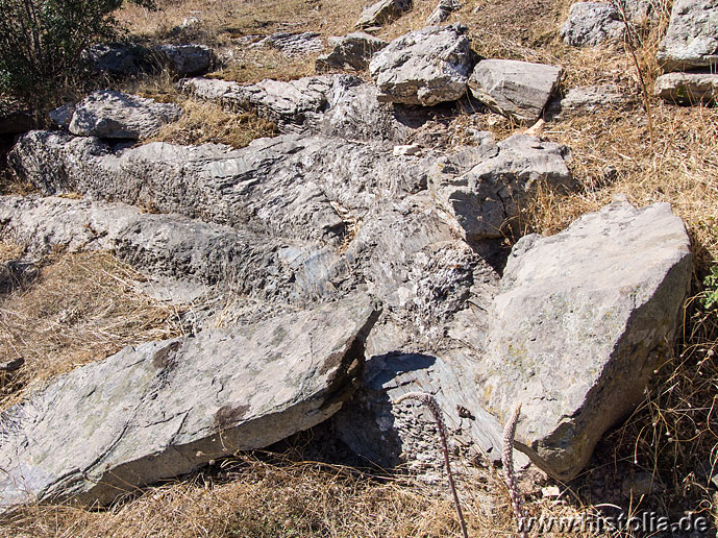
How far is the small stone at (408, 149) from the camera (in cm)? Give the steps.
Endpoints: (392, 150), (421, 149)
Actual size ≈ 23.2 cm
Size in the image = √((421 − 392)² + (150 − 149)²) = 29 px
Focal length ≈ 580 px
Depth = focal length × actual size ÷ size in the image = 580 × 23.2 ÷ 29 = 464.0 cm
